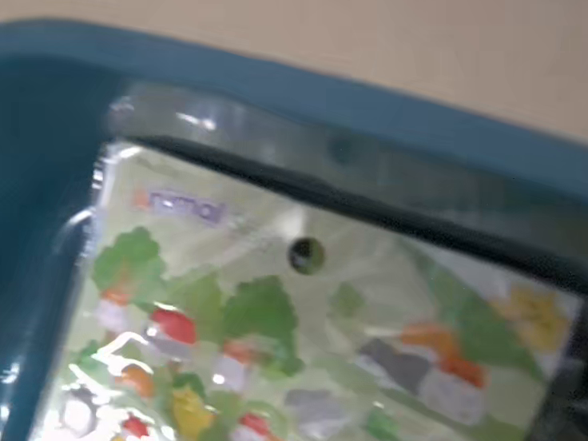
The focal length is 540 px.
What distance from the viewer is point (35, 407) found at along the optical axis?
0.483 ft

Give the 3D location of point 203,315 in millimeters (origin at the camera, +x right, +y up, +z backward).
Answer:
(-21, -20, -122)

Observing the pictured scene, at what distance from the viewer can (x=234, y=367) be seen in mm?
123

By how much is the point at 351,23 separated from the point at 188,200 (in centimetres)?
7.3

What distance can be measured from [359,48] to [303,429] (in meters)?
0.098

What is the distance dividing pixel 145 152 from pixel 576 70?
0.113 meters

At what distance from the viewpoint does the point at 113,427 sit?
0.123 m

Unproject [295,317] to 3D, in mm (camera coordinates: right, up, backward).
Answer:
(-1, -20, -123)

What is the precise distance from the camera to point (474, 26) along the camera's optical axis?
0.166m

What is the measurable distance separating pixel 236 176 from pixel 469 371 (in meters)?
0.061

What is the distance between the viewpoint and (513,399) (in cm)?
12.4

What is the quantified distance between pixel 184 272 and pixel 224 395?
2.8 cm

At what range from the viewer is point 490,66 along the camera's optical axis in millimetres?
166

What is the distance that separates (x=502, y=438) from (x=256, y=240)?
0.062 m

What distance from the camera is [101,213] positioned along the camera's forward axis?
0.405 feet

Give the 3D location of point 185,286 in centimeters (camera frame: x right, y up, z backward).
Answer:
(-2.5, -1.4, -12.2)

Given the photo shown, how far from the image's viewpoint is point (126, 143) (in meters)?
0.123

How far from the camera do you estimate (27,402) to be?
0.147 m
